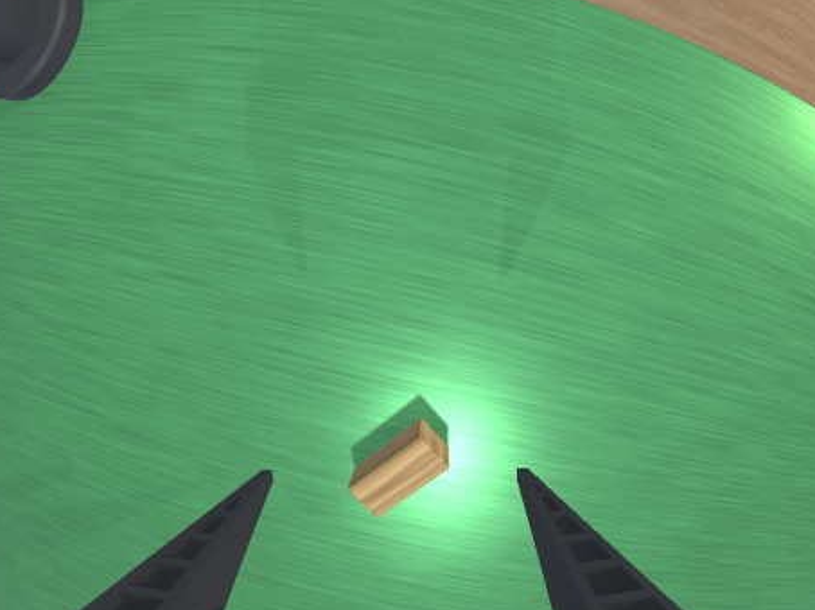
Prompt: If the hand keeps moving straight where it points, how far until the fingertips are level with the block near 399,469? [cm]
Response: 7.2 cm.

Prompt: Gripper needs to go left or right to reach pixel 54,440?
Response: Left.

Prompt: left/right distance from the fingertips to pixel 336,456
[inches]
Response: Left by 1.5 in.

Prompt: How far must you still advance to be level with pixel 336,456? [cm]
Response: 9.8 cm.

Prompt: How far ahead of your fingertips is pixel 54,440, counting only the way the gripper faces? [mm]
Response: 108 mm.

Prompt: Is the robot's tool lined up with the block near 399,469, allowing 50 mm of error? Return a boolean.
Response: True

